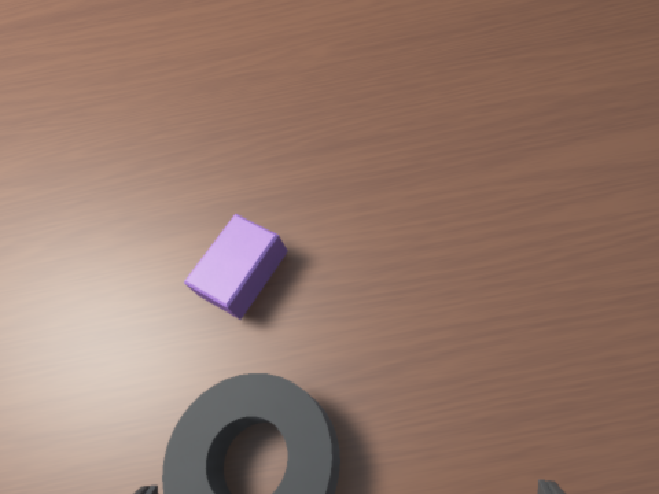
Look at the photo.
1. Determine the distance from the point at (596, 297) to the block @ (236, 266). (Unit: cm)
about 16.1 cm
2. Determine the distance from the point at (423, 205) to the point at (328, 213). (Unit: cm)
about 4.8 cm
3. Determine the distance from the point at (129, 85) to the point at (396, 132). (Unit: cm)
about 17.1 cm
4. Determine the distance from the point at (100, 269) to the point at (621, 213). (Unit: cm)
about 25.9 cm
5. I'm trying to figure out if the point at (423, 205) or the point at (129, 85) is closer to the camera. Which?
the point at (423, 205)
6. Is the point at (596, 297) farther from the camera than the point at (396, 132), or is it the other way around?
the point at (396, 132)
